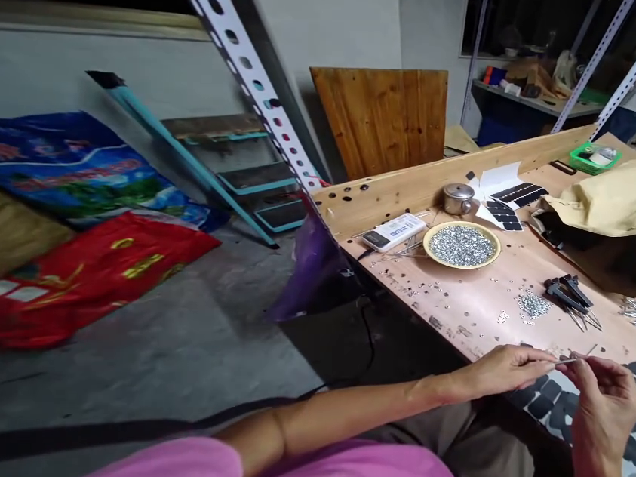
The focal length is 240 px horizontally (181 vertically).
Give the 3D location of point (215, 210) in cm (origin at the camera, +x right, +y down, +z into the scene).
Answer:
(-47.5, -20.0, 190.5)

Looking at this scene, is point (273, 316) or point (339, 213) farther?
point (273, 316)

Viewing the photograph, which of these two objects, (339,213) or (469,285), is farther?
(339,213)

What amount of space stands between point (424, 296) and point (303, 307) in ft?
1.78

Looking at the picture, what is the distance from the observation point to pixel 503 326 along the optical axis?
0.36 metres

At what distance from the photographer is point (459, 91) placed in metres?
1.65

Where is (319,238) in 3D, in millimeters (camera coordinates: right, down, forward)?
(-1, -1, 638)

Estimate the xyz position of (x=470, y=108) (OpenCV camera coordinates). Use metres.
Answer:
(1.021, -1.382, 1.698)

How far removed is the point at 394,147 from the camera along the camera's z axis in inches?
54.39

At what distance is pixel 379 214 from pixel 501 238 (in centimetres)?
31.6

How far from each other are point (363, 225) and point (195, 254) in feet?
3.98

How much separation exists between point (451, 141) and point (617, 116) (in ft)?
3.90

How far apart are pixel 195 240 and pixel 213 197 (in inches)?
17.75

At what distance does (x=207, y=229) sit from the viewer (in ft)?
6.03

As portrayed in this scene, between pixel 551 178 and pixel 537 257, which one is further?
pixel 551 178

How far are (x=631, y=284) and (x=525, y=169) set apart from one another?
64.9cm

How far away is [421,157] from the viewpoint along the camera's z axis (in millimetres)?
1465

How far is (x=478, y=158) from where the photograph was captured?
56.6cm

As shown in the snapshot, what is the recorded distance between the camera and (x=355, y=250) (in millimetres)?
603

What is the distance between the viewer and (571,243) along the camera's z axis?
421 millimetres

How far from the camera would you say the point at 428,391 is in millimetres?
243
